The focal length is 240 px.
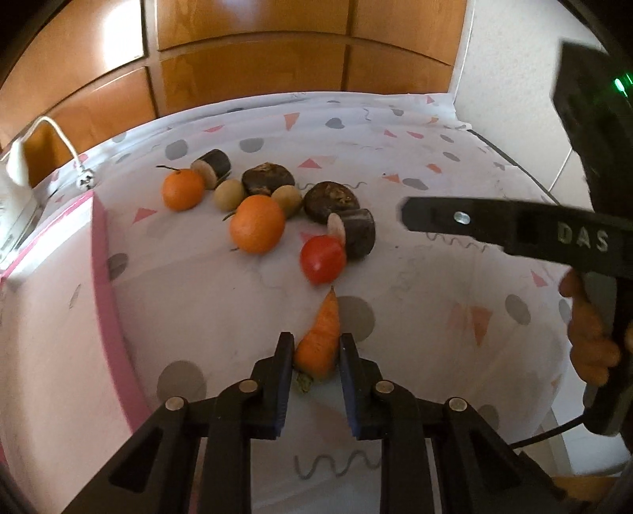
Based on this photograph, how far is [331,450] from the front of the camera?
94mm

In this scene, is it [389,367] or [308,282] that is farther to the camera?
[308,282]

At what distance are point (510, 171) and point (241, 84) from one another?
549 millimetres

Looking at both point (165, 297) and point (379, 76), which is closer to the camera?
point (165, 297)

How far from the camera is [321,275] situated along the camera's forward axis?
142mm

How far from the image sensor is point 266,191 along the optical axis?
7.46 inches

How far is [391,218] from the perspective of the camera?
19.9 cm

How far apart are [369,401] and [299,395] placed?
0.05 m

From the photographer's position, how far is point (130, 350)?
0.365ft

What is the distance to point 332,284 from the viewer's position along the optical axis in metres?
0.15

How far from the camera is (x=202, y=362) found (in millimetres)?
115

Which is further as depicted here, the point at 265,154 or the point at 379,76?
the point at 379,76

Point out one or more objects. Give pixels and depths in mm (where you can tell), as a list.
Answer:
- pink tray [104, 276]
- carrot [319, 341]: 110 mm
- tablecloth [415, 316]: 142 mm
- tomato [322, 259]: 141 mm

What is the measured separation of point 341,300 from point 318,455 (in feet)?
0.29

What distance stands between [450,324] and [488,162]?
394 mm

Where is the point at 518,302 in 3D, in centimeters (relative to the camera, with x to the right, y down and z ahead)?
(17.4, 2.4, 15.2)

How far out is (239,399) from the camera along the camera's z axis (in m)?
0.07

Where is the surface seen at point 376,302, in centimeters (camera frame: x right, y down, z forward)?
(3.8, 1.7, 14.7)
